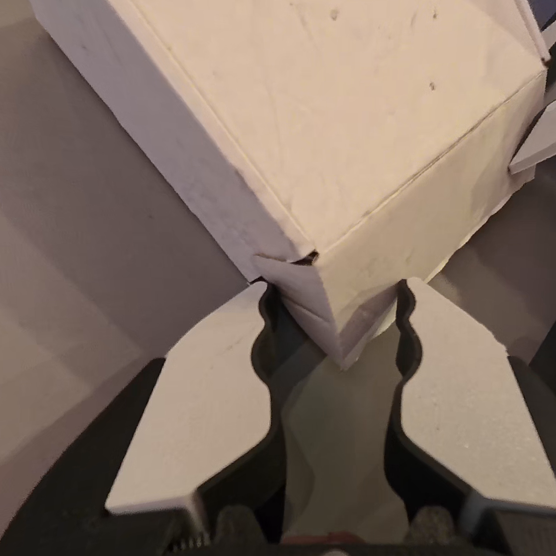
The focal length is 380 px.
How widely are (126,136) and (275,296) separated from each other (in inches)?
3.02

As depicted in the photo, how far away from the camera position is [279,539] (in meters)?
0.139

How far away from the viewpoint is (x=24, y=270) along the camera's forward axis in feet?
0.425

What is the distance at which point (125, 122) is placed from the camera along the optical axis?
0.446 ft

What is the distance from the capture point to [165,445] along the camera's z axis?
0.072 m

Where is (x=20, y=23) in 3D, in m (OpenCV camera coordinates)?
(-0.078, -0.078, 0.141)

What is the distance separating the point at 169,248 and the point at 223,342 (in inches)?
2.31

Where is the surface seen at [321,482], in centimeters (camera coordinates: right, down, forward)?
(1.9, 8.6, 14.8)

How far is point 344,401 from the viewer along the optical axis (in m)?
0.158

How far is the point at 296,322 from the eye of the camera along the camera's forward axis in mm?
156

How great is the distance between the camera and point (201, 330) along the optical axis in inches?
4.10

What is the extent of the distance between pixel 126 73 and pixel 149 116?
0.011 metres

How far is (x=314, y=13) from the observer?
11.4 centimetres

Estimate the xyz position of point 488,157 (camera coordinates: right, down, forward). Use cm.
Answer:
(8.7, -4.9, 14.8)

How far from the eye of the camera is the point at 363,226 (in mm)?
111
